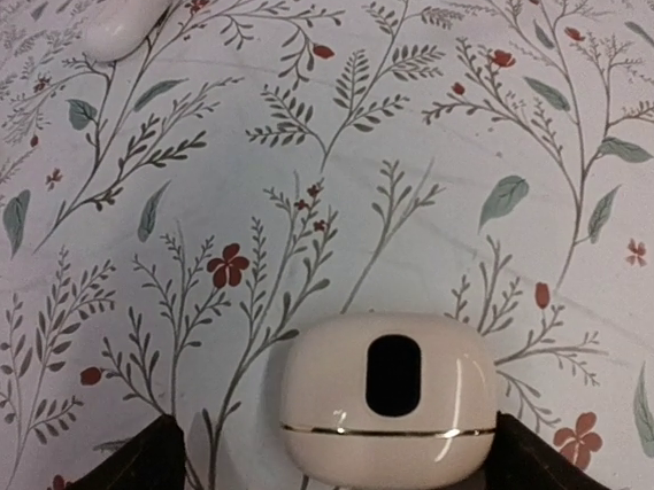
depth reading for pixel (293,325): 11.3 cm
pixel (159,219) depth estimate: 13.2 cm
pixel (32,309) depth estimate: 12.3 cm
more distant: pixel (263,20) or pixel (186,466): pixel (263,20)
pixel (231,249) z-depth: 12.5 cm
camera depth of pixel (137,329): 11.7 cm
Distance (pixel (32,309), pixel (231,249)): 8.8 cm
